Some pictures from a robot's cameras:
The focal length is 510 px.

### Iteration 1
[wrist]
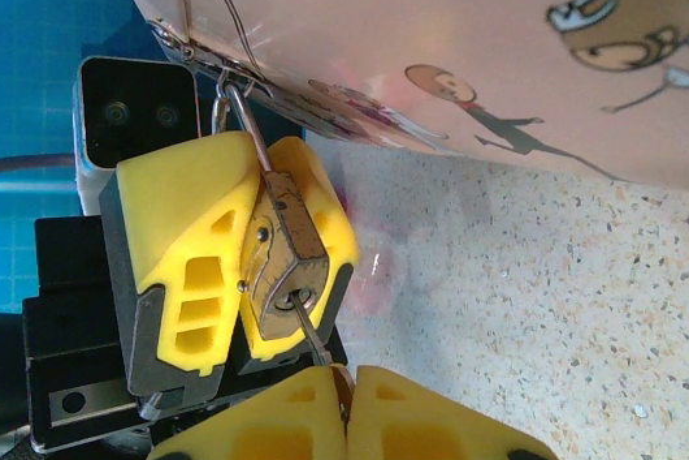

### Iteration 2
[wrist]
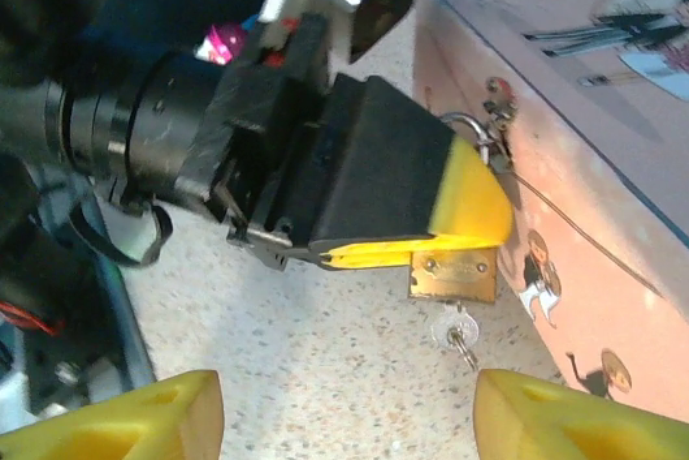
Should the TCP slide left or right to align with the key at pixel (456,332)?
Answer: I'd say right.
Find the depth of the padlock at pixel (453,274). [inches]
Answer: Approximately 6.9 in.
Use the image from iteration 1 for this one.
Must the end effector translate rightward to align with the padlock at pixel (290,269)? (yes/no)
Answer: No
